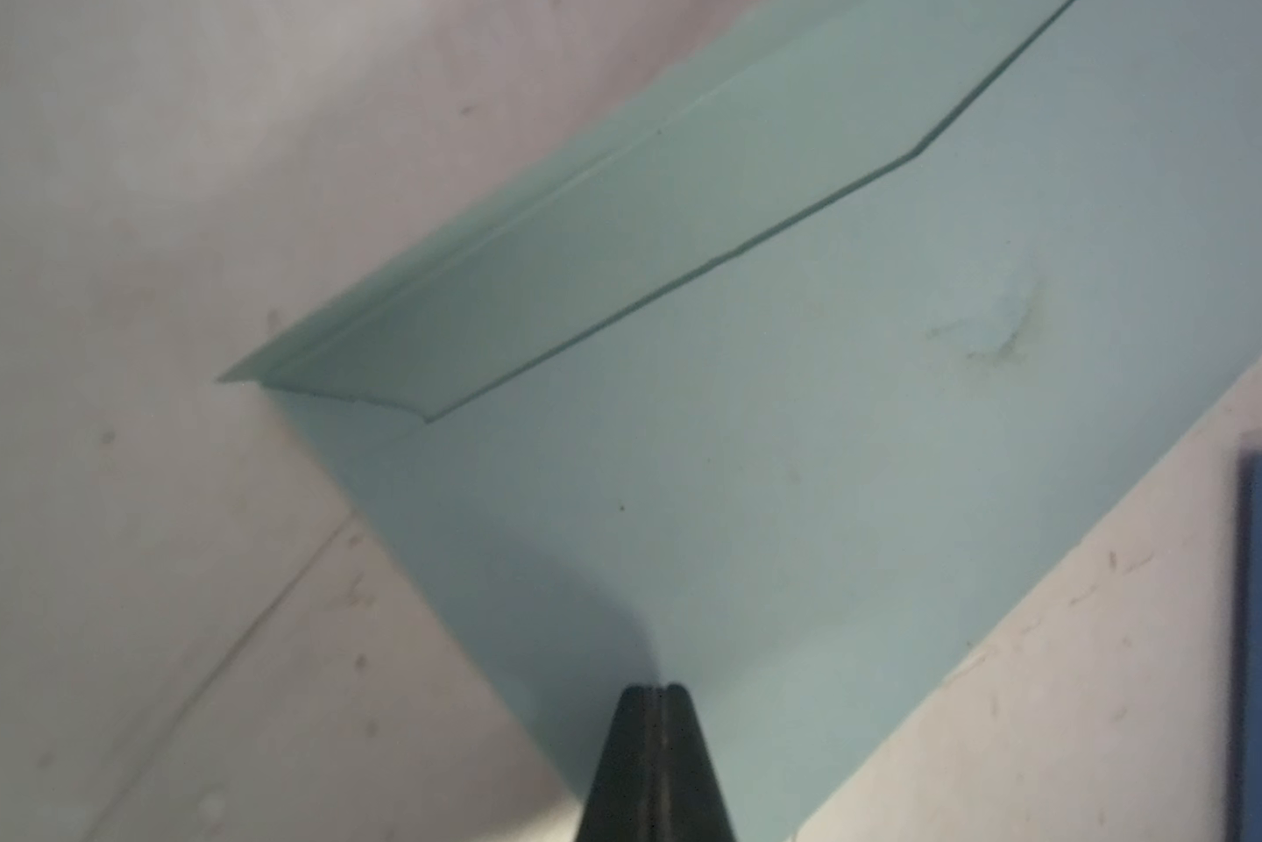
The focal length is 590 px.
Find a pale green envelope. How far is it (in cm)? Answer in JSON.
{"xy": [834, 414], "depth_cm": 10.7}
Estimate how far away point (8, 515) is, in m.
0.08
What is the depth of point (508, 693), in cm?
9.4
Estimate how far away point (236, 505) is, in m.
0.08
